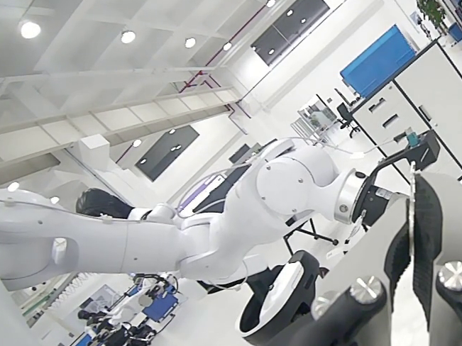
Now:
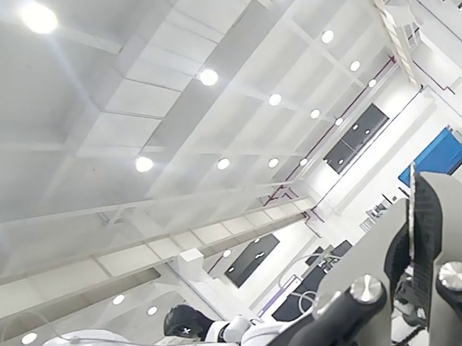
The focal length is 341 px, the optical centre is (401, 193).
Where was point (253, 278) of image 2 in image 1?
[169, 172]
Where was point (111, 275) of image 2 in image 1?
[2, 159]
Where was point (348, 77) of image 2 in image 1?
out of view
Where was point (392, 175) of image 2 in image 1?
[329, 73]
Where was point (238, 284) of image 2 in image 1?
[152, 177]
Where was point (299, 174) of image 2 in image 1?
[222, 59]
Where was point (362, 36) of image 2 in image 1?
out of view
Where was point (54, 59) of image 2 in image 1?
out of view
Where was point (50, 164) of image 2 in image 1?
out of view
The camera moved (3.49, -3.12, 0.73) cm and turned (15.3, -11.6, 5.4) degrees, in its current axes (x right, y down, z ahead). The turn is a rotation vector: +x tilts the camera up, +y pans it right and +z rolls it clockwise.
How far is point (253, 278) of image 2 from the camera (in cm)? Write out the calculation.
Match in image 1: (169, 172)
Lens distortion: too large to triangulate
Depth ~ 626.3 cm
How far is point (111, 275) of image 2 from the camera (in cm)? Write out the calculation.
Match in image 1: (2, 159)
Lens distortion: too large to triangulate
Depth ~ 460.1 cm
